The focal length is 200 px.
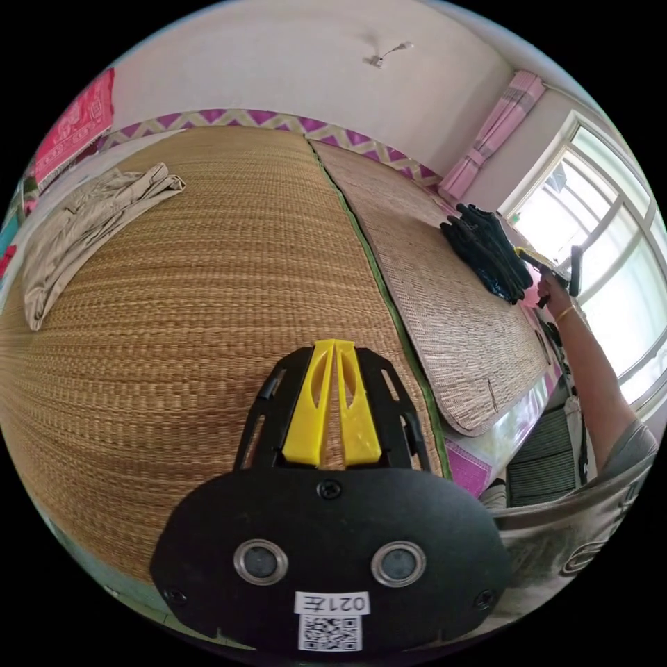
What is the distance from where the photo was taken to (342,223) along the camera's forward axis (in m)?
0.486

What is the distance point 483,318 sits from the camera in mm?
563

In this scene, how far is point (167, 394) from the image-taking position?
174mm

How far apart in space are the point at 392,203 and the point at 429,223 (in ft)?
0.757

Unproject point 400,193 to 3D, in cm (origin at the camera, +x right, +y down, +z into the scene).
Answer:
(41.1, -93.5, 102.0)

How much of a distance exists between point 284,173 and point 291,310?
612 mm

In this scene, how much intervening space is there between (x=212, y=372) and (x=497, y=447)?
54.7 cm

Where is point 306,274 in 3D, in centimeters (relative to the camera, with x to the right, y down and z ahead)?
(-5.6, -11.8, 34.4)

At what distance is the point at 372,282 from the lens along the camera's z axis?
1.361 feet

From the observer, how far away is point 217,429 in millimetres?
182

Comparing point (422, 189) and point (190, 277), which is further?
point (422, 189)

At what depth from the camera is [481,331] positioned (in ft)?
1.685

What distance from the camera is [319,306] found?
320 mm

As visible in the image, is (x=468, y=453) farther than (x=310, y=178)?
No

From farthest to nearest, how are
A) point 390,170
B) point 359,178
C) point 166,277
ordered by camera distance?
point 390,170 > point 359,178 > point 166,277

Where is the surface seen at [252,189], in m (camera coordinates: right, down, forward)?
(-0.233, -0.412, 0.418)

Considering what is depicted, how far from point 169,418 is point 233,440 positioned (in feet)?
0.269

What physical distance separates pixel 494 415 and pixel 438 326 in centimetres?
25.8

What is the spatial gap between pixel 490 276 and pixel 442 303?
535mm

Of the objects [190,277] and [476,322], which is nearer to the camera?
[190,277]

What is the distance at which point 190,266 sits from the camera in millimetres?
257

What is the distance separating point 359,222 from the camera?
20.64 inches

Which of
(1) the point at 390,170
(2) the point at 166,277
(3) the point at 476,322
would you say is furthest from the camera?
(1) the point at 390,170
